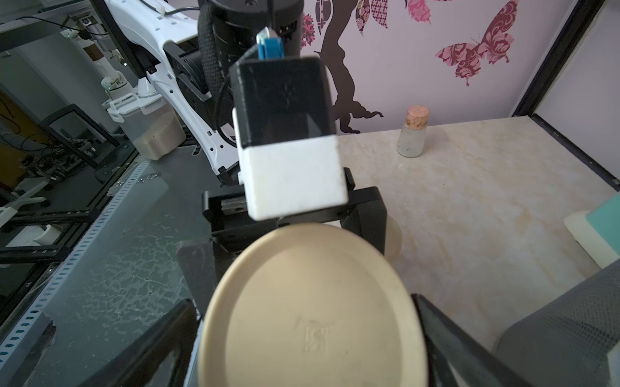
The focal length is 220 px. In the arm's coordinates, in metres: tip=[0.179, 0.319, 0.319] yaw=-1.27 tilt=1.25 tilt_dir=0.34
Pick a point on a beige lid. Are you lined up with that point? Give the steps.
Beige lid: pixel (311, 319)
Going straight down, the gripper lands at: (303, 309)
Gap right in the picture ~ 0.003 m
Gap up in the picture ~ -0.007 m
Picture right, in the arm's axes = (cos(yaw), sin(yaw)) = (cos(-1.27), sin(-1.27)) = (0.296, -0.955)
Picture up, in the arm's axes = (-sin(yaw), cos(yaw)) = (0.955, 0.296)
Move = gap right * picture right + gap up * picture up = 0.003 * (0.296, -0.955) + (-0.007) * (0.955, 0.296) = (-0.006, -0.005) m
Target = tip + move = (0.179, 0.319) + (-0.006, -0.005) = (0.173, 0.314) m
Distance to move = sqrt((-0.006)**2 + (-0.005)**2) = 0.008 m
Lined up (within 0.02 m)? 0.008 < 0.02, so yes
